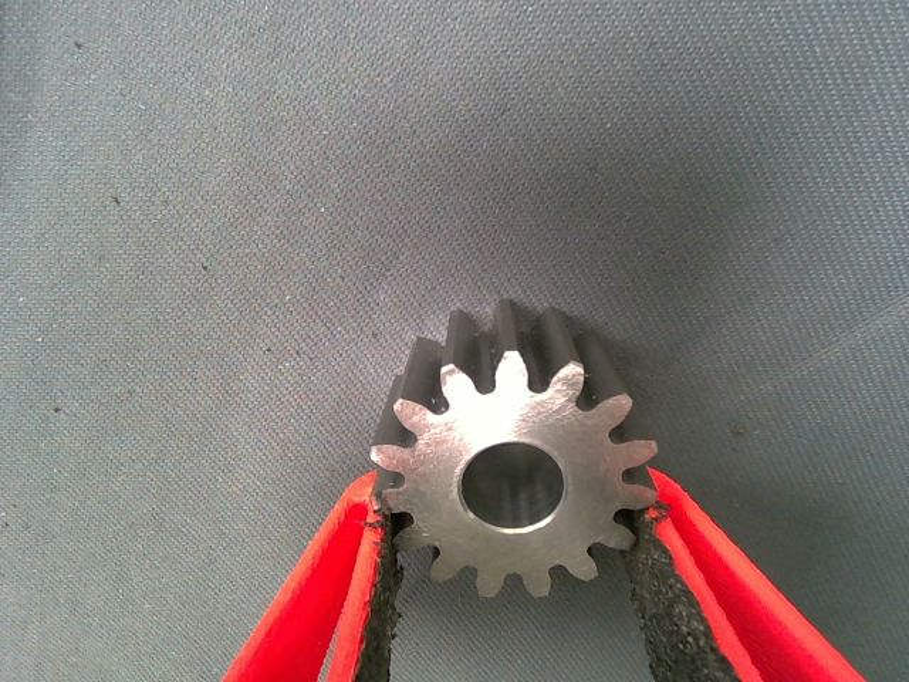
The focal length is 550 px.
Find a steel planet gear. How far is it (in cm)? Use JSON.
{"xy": [500, 418], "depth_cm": 7.5}
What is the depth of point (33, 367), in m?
0.102
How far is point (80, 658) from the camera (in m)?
0.127
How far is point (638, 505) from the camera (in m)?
0.079
